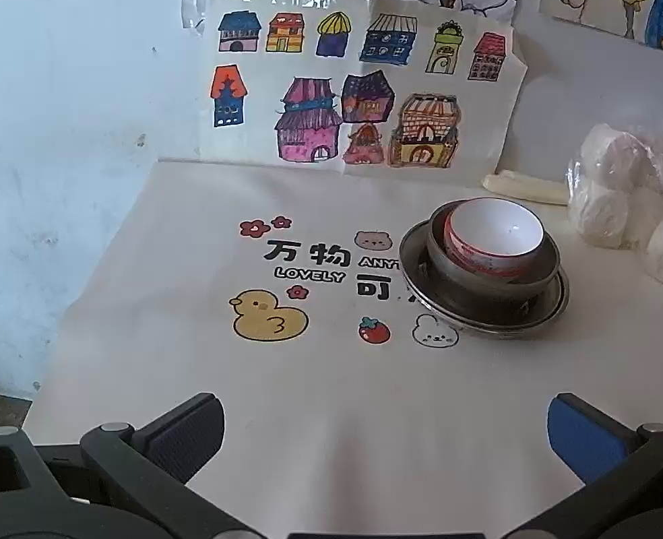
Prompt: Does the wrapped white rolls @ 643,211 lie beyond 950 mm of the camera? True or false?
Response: False.

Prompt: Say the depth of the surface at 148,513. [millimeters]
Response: 66

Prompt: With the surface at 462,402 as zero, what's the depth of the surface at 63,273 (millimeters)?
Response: 383

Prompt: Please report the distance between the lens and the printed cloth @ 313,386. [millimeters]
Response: 385

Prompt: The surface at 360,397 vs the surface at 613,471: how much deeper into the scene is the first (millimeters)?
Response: 309

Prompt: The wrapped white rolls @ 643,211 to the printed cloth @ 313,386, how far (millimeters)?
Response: 428

